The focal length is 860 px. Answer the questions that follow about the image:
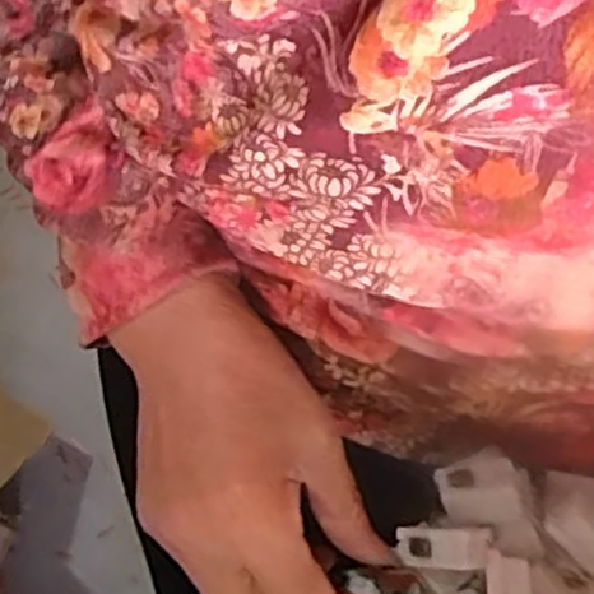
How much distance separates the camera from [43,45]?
0.318 metres

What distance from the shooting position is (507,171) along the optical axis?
21.5 cm

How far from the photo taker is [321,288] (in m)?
0.292

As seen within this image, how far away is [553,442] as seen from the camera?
1.140 feet

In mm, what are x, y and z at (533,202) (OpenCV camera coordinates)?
(57, -23, 219)

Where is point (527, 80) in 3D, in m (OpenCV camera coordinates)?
(0.047, -0.045, 0.187)

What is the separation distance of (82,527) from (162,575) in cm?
50.3

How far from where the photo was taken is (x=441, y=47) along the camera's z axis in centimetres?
18.2

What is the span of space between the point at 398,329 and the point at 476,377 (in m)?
0.030

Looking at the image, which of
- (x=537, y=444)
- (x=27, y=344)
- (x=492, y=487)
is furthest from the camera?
(x=27, y=344)

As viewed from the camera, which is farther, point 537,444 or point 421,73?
point 537,444

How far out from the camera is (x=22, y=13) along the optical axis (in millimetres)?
318

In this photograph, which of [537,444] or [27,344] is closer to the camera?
[537,444]

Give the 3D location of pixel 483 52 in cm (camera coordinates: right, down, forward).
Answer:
(3.8, -5.0, 18.3)

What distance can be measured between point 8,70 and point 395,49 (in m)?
0.192

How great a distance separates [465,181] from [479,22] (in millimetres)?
49

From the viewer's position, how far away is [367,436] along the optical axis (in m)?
0.350

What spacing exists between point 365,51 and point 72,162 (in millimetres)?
161

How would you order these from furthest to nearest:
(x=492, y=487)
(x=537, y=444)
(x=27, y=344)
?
1. (x=27, y=344)
2. (x=537, y=444)
3. (x=492, y=487)

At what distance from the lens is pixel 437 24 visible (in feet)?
0.584

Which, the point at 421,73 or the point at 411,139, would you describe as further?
the point at 411,139

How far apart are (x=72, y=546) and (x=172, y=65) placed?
0.779 m

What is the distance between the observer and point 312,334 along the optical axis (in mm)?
313
